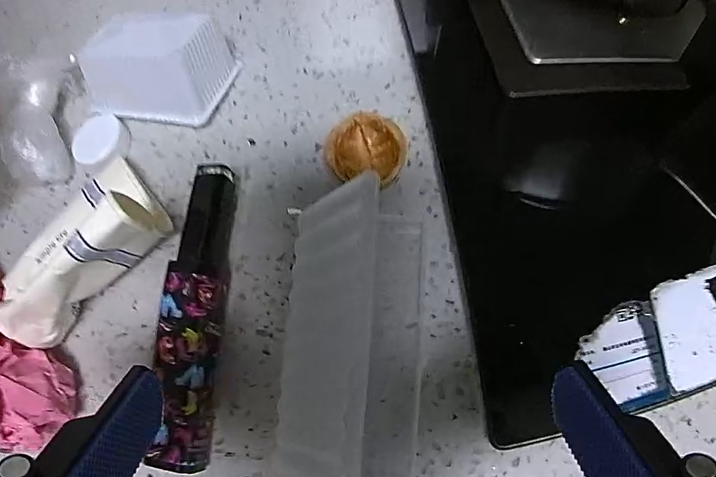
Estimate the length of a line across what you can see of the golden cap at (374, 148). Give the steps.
True size ≈ 3.6 cm
Edge pixels: (324, 141), (407, 154)
Size in pixels = √((407 - 324)² + (154 - 141)²) = 84 px
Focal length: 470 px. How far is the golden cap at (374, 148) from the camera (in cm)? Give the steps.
Distance = focal length × true size / size in pixels = 470 × 3.6 / 84 = 20.1 cm
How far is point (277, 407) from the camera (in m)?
0.177
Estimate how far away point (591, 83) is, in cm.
20.2
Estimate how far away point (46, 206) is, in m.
0.221
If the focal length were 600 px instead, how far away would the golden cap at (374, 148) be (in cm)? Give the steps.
Distance = focal length × true size / size in pixels = 600 × 3.6 / 84 = 25.7 cm
